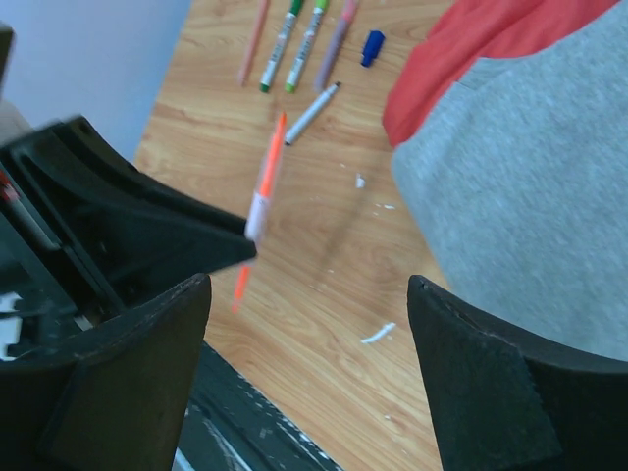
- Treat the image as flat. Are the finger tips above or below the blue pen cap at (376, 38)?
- below
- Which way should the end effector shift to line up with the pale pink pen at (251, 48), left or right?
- left
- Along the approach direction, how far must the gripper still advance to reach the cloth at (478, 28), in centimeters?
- 21.3 cm
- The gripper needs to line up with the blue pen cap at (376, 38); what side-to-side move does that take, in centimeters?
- right 6.9 cm
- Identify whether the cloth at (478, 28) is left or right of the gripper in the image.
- right
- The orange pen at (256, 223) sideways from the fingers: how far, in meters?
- left 0.024 m
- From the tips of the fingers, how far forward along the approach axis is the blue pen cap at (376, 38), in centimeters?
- 29.9 cm
